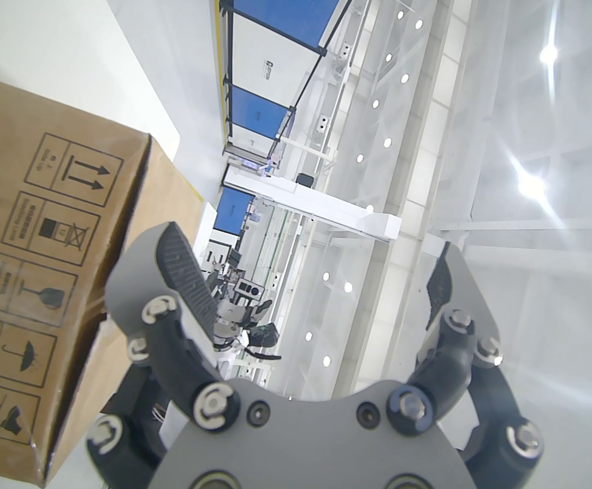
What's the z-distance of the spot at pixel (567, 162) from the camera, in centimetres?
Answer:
308.9
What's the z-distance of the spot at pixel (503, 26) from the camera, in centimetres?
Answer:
414.9
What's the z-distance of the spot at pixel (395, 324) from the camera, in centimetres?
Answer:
543.4
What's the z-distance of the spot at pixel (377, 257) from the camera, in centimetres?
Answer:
576.1
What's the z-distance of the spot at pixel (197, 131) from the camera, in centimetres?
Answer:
330.5
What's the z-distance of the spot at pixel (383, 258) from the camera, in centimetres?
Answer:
560.3
